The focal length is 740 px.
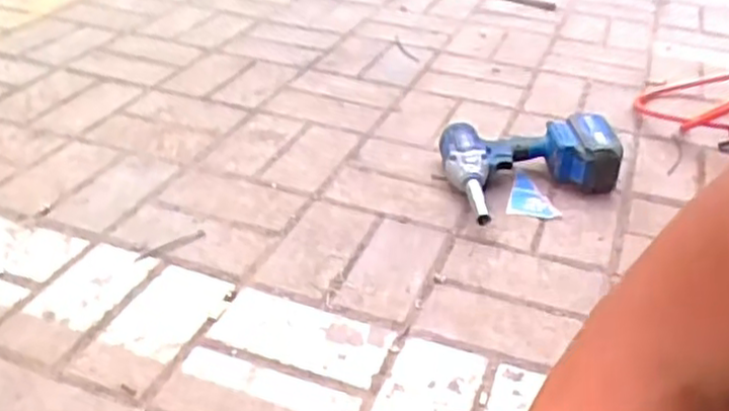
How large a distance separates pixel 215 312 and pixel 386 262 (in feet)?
0.679

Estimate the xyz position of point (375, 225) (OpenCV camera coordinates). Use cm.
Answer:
(1.3, 2.5, 92.8)

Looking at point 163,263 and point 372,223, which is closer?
point 163,263

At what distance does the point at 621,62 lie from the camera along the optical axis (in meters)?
1.283

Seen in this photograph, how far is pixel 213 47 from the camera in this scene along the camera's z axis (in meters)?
1.375

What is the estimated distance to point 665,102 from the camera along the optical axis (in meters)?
1.190

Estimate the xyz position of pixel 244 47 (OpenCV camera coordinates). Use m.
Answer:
(-0.216, -0.285, 1.334)

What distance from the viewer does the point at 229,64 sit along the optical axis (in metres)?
1.324

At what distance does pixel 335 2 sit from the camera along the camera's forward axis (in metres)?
1.452

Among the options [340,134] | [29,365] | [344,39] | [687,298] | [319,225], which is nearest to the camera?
[687,298]

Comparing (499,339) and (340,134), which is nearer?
(499,339)

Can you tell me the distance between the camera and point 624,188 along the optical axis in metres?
1.028

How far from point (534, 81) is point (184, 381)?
2.621 ft

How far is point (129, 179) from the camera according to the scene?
3.246 ft

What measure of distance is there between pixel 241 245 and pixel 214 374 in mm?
200

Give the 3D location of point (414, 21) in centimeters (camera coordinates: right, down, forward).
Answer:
(9.5, -34.7, 139.8)

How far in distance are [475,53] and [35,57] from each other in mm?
785

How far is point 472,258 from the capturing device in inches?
35.07

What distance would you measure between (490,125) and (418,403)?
540mm

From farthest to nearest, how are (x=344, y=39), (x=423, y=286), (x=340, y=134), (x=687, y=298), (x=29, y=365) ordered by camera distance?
(x=344, y=39) > (x=340, y=134) > (x=423, y=286) > (x=29, y=365) > (x=687, y=298)

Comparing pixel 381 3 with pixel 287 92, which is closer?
pixel 287 92

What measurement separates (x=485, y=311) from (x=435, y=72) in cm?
54.5

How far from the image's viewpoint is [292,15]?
4.628 ft
